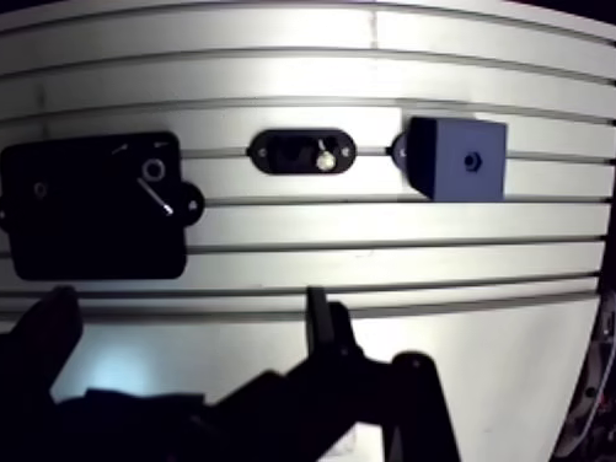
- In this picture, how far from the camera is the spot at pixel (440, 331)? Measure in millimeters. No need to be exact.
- 527 mm
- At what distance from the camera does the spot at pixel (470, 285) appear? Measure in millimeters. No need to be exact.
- 529 mm
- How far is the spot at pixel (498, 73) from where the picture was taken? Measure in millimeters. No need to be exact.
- 460 mm
